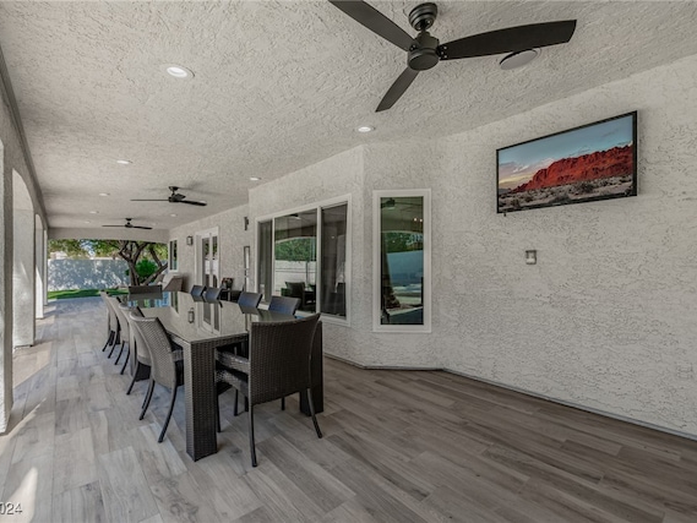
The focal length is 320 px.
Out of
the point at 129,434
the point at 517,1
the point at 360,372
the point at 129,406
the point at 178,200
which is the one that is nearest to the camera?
the point at 517,1

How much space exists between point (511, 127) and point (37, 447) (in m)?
4.63

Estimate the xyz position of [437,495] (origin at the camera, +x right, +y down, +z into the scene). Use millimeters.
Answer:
(481, 1263, 1727)

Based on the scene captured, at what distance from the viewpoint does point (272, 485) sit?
5.90 ft

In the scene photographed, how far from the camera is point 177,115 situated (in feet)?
9.59

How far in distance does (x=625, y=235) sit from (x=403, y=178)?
6.84 feet

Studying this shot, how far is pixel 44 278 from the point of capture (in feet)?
25.9

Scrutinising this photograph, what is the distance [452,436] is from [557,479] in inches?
25.2

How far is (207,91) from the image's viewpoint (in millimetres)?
2511

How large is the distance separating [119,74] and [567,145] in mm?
3565

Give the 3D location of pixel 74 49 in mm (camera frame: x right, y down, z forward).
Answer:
(-1749, -1350, 1999)

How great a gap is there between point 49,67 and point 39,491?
2.67m

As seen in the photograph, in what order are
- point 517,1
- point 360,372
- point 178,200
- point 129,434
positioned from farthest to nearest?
1. point 178,200
2. point 360,372
3. point 129,434
4. point 517,1

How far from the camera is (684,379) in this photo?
230 centimetres

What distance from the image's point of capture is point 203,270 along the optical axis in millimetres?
9724

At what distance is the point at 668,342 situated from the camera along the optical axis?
2359 millimetres

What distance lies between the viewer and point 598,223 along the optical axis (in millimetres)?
2642

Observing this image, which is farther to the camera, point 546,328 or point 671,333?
point 546,328

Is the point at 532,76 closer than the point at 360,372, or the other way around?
the point at 532,76

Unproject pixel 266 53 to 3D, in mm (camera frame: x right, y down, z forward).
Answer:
(-539, -1362, 2072)

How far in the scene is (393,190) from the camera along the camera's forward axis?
3721 mm

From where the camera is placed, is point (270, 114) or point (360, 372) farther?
point (360, 372)

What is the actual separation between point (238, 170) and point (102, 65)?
254 centimetres
